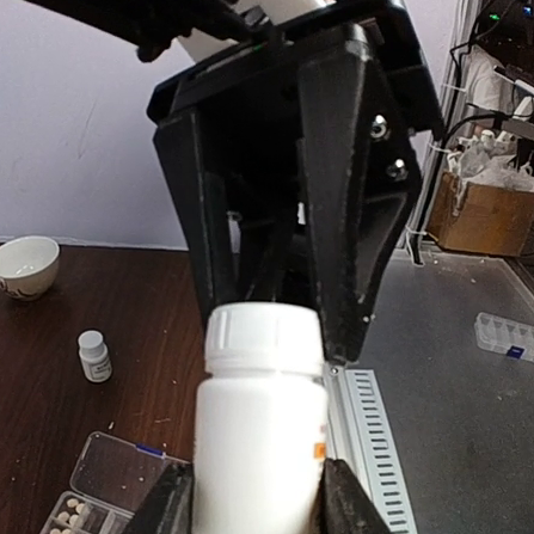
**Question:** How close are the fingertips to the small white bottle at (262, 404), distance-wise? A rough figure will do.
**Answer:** The gap is 1 in.

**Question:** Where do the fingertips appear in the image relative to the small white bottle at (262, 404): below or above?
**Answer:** In the image, the fingertips are below the small white bottle at (262, 404).

